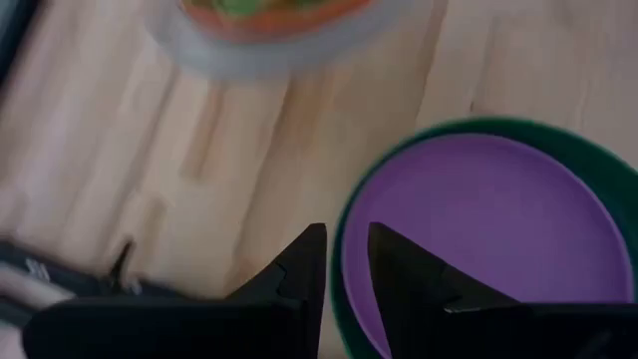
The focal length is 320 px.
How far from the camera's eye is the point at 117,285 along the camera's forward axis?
0.347 m

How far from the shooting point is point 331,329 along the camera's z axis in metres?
0.305

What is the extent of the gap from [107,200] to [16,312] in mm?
150

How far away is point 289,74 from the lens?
0.355m

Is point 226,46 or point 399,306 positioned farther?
point 226,46

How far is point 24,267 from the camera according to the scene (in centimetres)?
36.0

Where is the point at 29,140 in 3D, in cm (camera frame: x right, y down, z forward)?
(-36.8, -5.4, 40.2)

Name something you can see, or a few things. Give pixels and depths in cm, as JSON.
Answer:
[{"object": "purple plate", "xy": [489, 229], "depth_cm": 25.2}, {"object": "green plate", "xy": [590, 167], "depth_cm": 24.8}]

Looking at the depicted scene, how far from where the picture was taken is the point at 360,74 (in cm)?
34.1

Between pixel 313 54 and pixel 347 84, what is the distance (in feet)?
0.173

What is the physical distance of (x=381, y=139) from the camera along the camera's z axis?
32.7 cm

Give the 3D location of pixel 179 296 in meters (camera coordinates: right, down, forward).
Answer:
(-0.147, 0.118, 0.332)

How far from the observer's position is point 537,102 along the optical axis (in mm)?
307

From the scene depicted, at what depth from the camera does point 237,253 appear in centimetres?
33.4

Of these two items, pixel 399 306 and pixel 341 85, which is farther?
pixel 341 85

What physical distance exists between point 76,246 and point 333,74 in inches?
13.81

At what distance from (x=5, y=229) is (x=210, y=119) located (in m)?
0.288

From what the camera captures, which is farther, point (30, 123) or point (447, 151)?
point (30, 123)
